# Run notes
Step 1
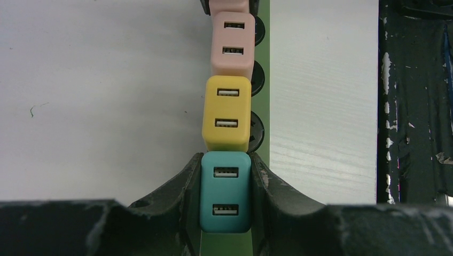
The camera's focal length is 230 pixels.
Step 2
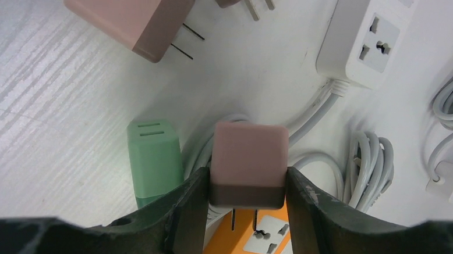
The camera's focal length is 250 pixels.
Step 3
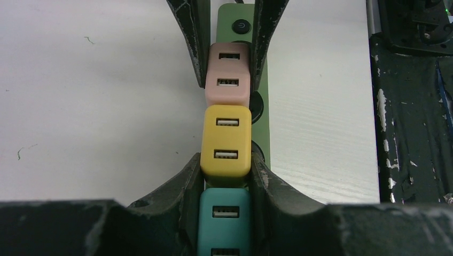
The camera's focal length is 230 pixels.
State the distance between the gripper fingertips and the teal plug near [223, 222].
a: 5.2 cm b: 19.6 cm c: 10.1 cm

a

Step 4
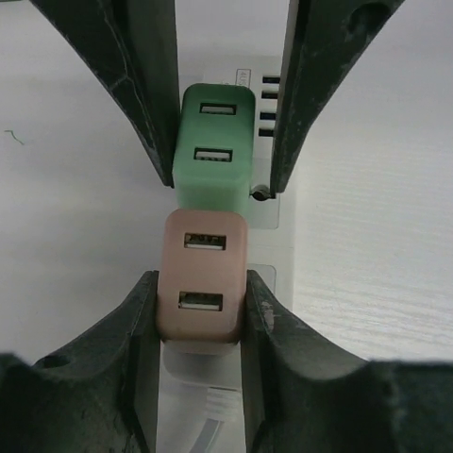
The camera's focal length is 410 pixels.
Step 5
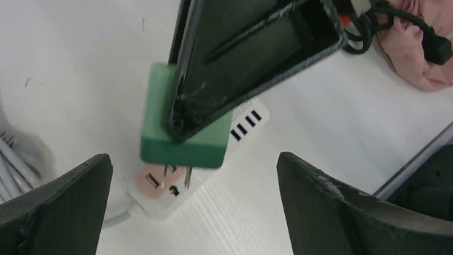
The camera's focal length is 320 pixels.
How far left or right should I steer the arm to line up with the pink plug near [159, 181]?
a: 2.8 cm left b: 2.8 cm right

a

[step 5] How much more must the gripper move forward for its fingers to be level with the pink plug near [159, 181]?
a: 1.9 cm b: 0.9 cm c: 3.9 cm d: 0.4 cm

c

